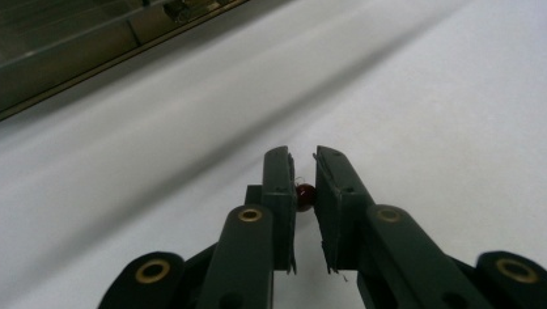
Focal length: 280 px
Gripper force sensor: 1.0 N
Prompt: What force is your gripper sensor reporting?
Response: My gripper force sensor reads 1.0 N.

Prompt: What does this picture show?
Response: It shows a dark two-fingered gripper with a small, shiny dark red ball between its tips, over a whitish surface.

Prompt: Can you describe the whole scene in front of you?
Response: The two dark jaws of my gripper reach in from the bottom of the view, with a small dark red round object between their tips. Behind them is a plain whitish surface with a soft grey shadow band running diagonally across it. A dark, brownish area with a straight edge fills the upper left corner.

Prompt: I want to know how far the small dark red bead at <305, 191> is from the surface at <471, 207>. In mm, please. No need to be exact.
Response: 86 mm

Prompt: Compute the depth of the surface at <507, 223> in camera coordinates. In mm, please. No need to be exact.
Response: 125 mm

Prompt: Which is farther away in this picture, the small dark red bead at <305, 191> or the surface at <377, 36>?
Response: the surface at <377, 36>

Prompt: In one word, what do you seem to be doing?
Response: Grasping

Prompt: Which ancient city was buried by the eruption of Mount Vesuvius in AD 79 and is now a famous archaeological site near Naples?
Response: That city was Pompeii.

